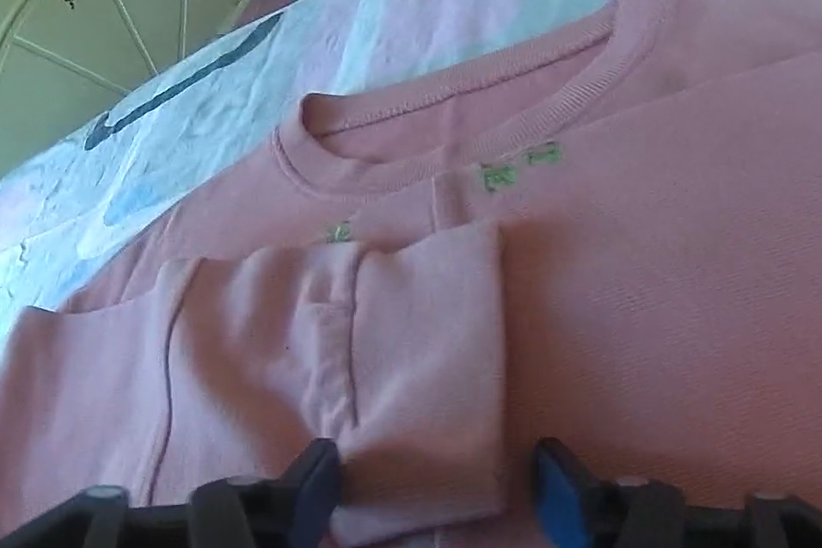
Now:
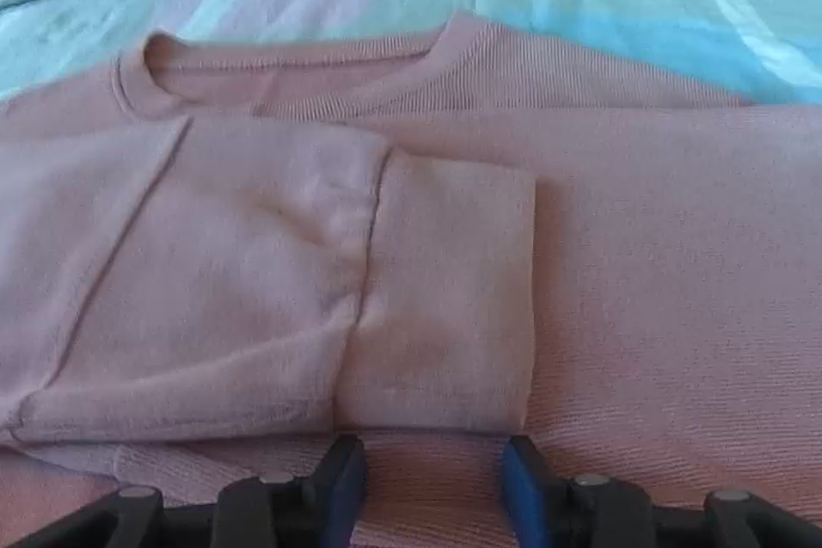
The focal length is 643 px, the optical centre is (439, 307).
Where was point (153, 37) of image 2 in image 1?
[306, 101]
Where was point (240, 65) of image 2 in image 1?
[412, 106]
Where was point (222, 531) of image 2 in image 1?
on the gripper
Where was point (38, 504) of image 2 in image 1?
out of view
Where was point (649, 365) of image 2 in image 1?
out of view
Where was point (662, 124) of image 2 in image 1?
out of view
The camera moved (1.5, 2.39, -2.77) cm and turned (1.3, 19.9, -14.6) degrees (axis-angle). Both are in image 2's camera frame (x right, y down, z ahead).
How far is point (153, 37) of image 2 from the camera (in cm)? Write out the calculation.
Same point in image 1: (306, 101)
Lens distortion: too large to triangulate
Depth by eye ~ 31.7 cm
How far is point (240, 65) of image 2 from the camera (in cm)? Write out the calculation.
Same point in image 1: (412, 106)
Lens distortion: too large to triangulate
Depth by eye ~ 30.3 cm
